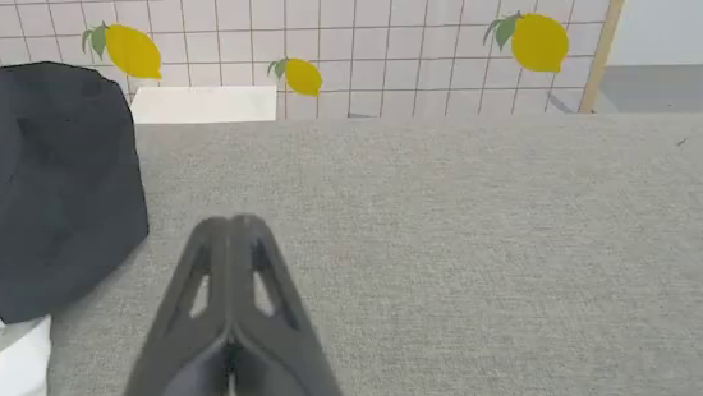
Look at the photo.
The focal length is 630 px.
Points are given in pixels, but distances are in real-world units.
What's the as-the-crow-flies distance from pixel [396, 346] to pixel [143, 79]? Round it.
29 inches
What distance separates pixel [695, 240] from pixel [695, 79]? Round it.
37 inches
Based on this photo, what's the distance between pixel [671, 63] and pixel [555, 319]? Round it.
39 inches
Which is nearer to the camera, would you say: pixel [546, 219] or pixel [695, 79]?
pixel [546, 219]
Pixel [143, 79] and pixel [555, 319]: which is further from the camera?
pixel [143, 79]
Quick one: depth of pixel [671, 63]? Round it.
46 inches
